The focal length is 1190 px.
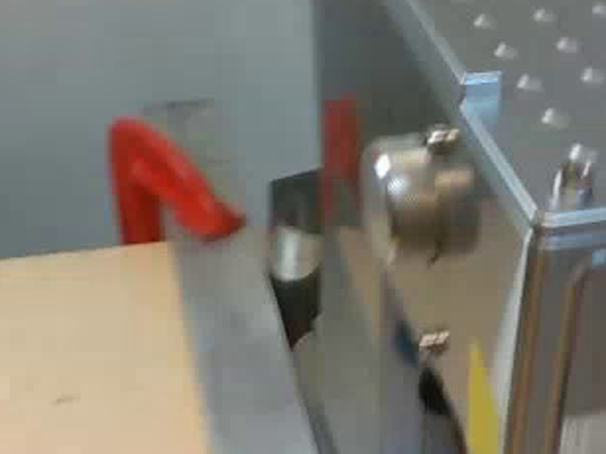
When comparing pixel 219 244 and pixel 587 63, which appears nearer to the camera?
pixel 587 63

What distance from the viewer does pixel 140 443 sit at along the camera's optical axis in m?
0.647

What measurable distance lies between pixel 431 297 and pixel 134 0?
0.563 meters

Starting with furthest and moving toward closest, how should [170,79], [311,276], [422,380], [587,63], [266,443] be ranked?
[170,79]
[311,276]
[266,443]
[422,380]
[587,63]

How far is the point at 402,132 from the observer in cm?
36.0

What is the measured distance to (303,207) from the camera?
2.162 ft

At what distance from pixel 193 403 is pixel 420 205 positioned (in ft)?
1.199

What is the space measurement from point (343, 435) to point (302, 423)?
53 millimetres

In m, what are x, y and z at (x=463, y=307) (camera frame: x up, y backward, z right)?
(-0.022, -0.322, 0.044)

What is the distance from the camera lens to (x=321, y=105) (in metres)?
0.484

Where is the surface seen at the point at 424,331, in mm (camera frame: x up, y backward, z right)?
(-32, -367, 37)

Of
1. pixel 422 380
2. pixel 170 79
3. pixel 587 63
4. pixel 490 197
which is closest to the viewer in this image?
pixel 490 197

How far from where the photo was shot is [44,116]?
0.892m

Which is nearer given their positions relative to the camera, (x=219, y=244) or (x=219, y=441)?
(x=219, y=441)

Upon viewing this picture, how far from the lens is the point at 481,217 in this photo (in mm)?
296

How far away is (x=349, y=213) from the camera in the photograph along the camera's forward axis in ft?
1.523

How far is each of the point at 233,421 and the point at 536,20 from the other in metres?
0.317

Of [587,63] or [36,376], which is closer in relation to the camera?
[587,63]

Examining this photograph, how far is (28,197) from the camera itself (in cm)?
92.2

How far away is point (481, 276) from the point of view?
0.994 feet

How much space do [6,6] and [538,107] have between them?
0.618 m

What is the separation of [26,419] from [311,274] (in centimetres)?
17.6

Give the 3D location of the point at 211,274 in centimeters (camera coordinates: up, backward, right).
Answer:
(-2.7, -68.9, -5.2)
